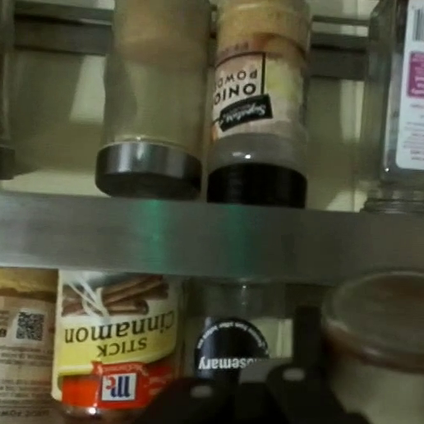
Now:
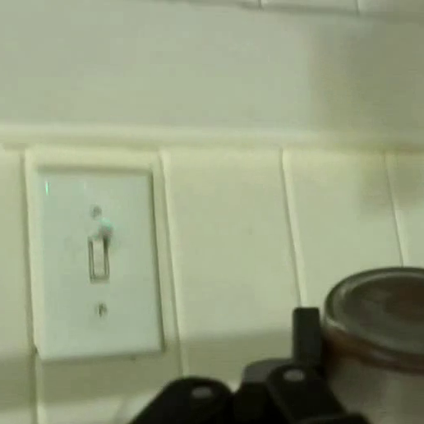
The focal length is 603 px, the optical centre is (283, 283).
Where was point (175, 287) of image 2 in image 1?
out of view
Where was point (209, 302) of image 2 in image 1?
out of view
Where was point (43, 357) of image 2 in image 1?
out of view
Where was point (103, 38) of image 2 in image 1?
out of view
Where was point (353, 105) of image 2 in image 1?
out of view
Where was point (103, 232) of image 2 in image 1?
out of view
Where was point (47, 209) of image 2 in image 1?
out of view
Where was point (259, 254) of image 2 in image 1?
out of view
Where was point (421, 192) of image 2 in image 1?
out of view
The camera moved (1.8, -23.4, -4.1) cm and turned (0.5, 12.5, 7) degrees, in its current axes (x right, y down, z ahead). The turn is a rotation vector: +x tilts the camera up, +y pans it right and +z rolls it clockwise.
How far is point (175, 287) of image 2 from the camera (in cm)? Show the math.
Match in image 1: out of view, so can't triangulate
Estimated depth ≈ 39.1 cm
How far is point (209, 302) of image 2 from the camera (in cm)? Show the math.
Match in image 1: out of view, so can't triangulate
Estimated depth ≈ 39.6 cm
